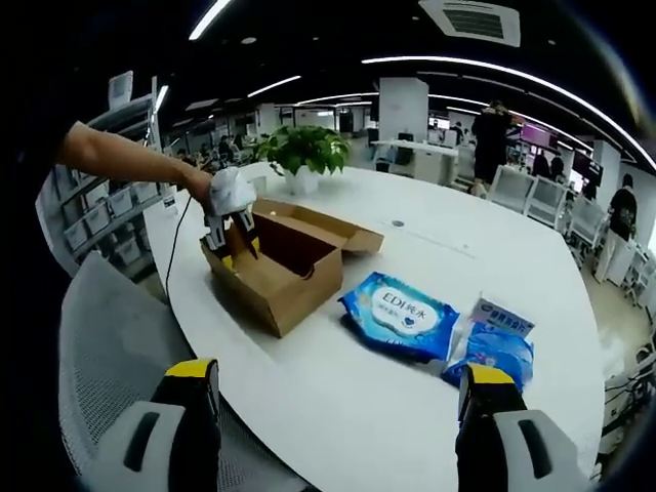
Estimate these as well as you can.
What's the depth of the surface at (354, 126) in this frame (mm)?
about 5207 millimetres

Work out how far the surface at (195, 198) is from the camera's viewpoint. Measure in mm.
about 314 millimetres

How distant is the surface at (400, 165) from the surface at (354, 126) (mm)?
about 1993 millimetres

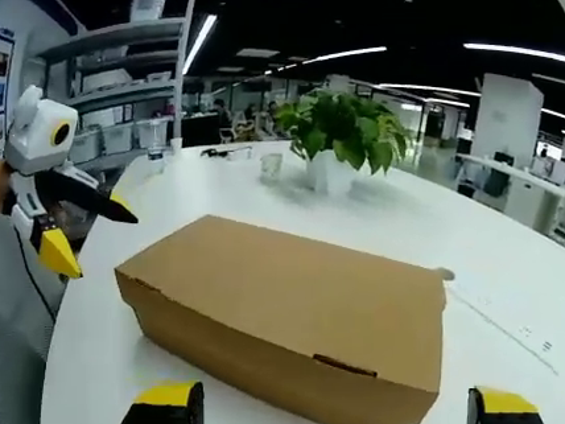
What's the depth of the surface at (497, 312) in this frame (mm)?
about 299 millimetres

Work out how far the surface at (551, 123) is from the camera's viewpoint. Measure in mm.
about 3697 millimetres

How distant is the surface at (415, 124) from the surface at (176, 151) (mm)?
about 5408 millimetres

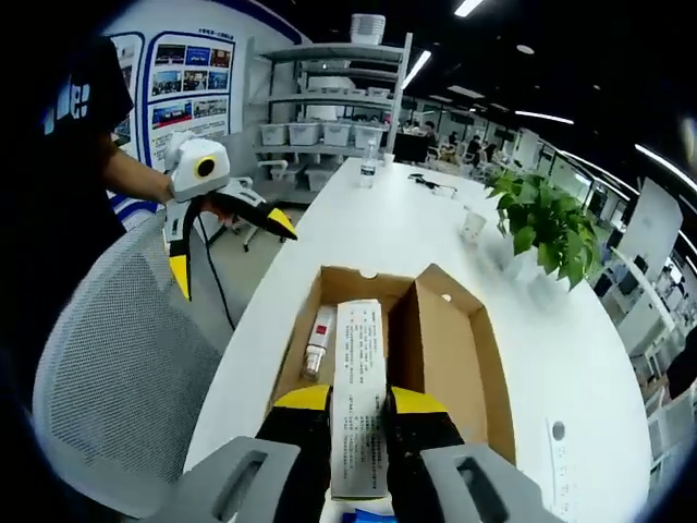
What's the depth of the surface at (423, 220) in this frame (mm)?
about 747 millimetres

Work out how far the surface at (182, 240) is from the camera's viewpoint. Measure in mm.
about 193 millimetres

How distant is the surface at (511, 274) from the surface at (423, 220) (mm)?
about 343 millimetres

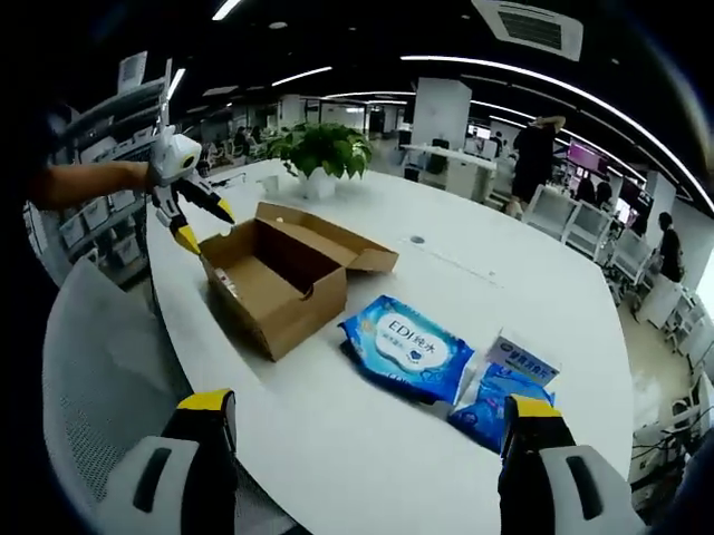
What's the depth of the surface at (382, 241) in this frame (mm)?
about 596 millimetres

Work out how far the surface at (257, 252) is from the camera's viewpoint. Measure in mm.
about 509 millimetres

How distant is the surface at (417, 369) from the surface at (382, 241) (mm)?
about 384 millimetres

